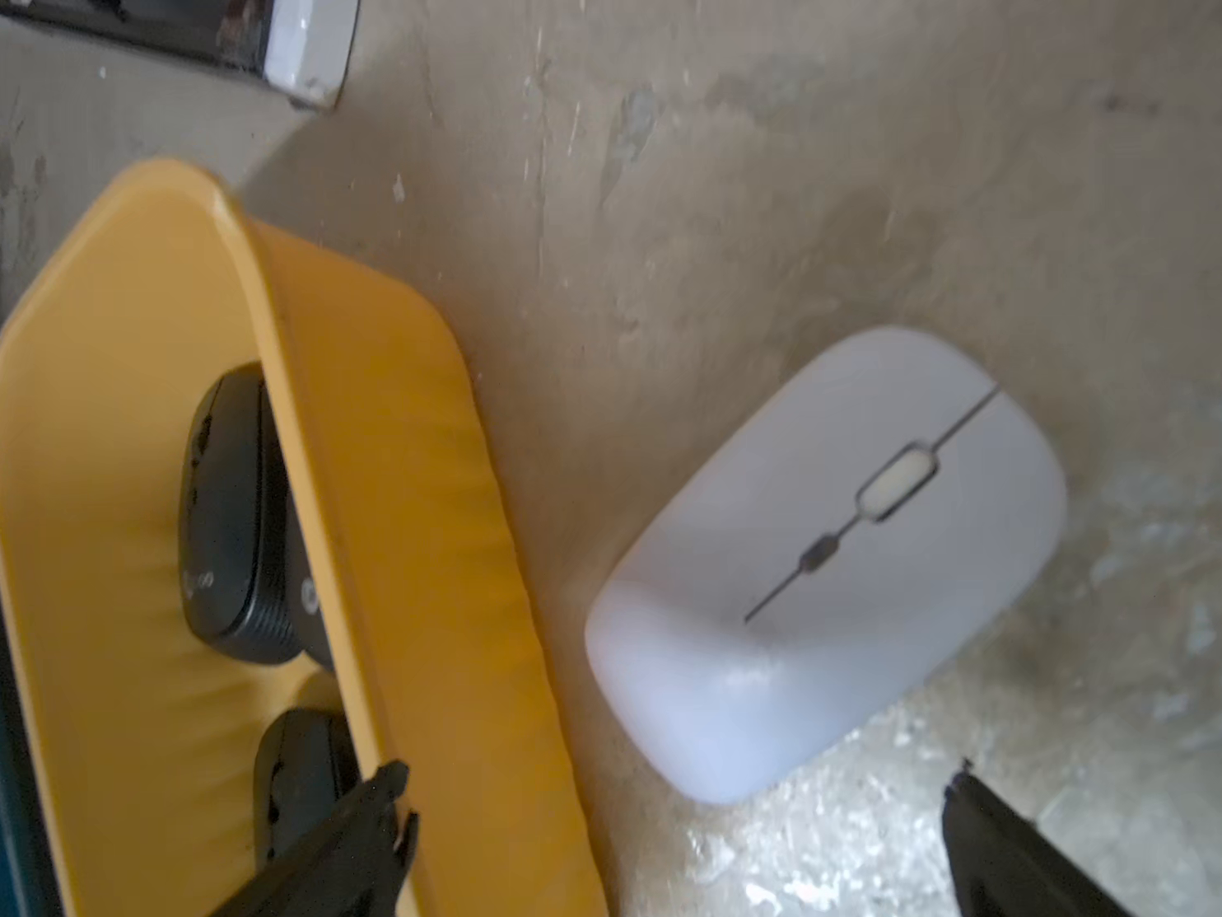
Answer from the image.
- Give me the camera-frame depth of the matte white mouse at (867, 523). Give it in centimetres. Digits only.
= 10.3
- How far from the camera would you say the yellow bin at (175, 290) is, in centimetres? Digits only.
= 16.0
